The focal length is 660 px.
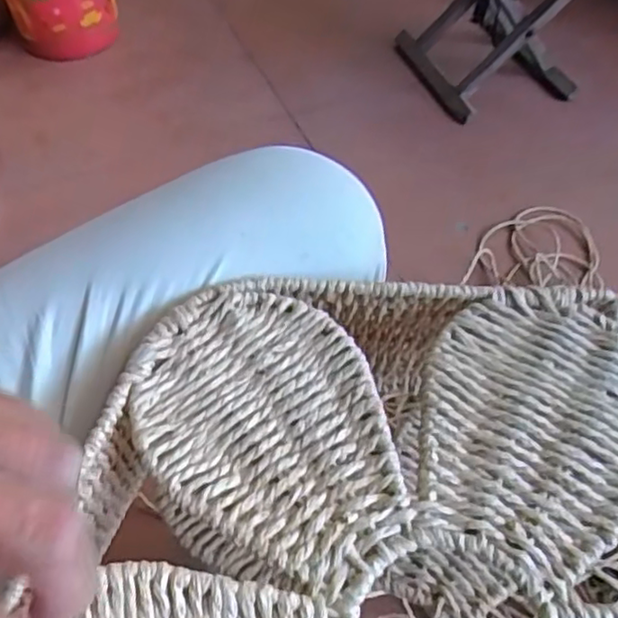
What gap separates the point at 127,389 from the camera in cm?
29.2

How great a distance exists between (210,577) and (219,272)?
0.484 ft

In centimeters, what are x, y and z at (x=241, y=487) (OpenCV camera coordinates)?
(-2.9, 7.6, 27.9)

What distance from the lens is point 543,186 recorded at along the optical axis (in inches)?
51.01

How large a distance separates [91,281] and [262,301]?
0.088m

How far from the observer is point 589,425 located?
0.308m

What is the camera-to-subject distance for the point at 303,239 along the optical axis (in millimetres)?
348

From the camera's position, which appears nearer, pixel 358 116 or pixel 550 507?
pixel 550 507

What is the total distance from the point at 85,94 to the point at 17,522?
1182mm

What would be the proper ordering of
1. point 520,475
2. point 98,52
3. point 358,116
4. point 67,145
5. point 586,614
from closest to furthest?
1. point 586,614
2. point 520,475
3. point 67,145
4. point 98,52
5. point 358,116

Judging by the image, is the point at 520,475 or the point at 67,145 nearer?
the point at 520,475

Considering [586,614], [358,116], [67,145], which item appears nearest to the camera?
[586,614]

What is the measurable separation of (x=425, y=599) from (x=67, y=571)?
23.8 cm

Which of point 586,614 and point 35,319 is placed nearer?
point 586,614

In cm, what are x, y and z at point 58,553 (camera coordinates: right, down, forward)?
(-7.2, 7.0, 18.2)

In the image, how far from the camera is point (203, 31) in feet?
4.417

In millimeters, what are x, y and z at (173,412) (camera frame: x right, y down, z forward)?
(-62, 47, 293)

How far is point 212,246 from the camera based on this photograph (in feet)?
1.112

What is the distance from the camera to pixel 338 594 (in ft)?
0.860

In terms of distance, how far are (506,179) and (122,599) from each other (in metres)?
1.203

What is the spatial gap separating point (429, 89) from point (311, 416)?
3.520 ft

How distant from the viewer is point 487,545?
0.910ft

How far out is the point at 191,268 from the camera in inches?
13.11
